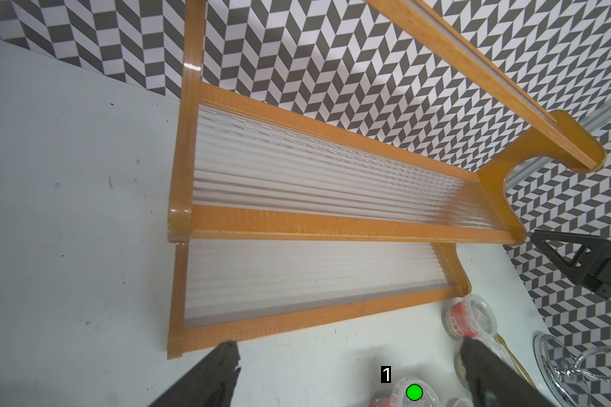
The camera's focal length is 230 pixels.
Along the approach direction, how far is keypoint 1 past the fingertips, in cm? For the fingertips to be even with keypoint 1, the arm must advance 9.4 cm.
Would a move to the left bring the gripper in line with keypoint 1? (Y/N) N
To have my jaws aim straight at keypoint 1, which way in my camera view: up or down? Seen from the hand camera, aiming at keypoint 1 calls for a shift down.
